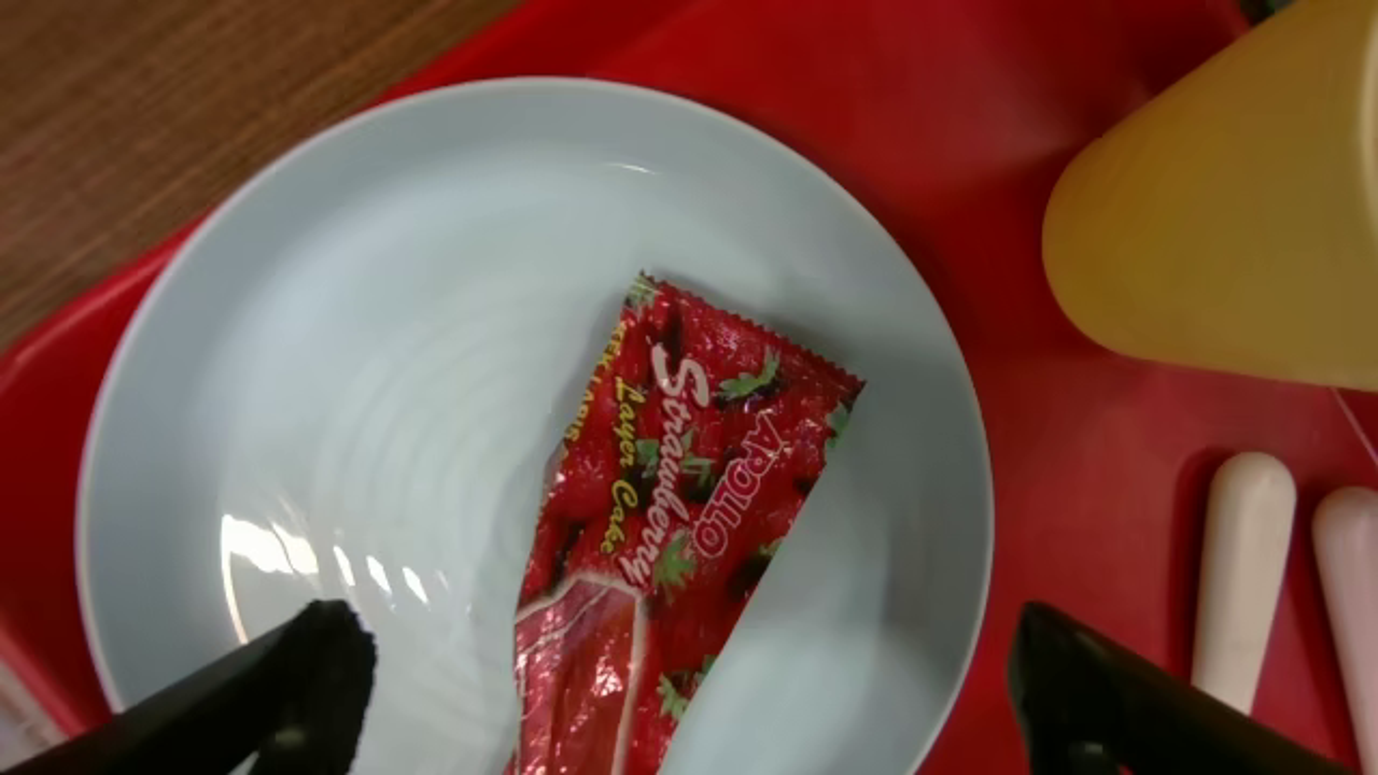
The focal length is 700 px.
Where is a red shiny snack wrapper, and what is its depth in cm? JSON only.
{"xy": [700, 438], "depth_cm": 15.1}
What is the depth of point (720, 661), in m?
0.166
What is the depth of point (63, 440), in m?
0.147
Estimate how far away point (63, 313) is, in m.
0.139
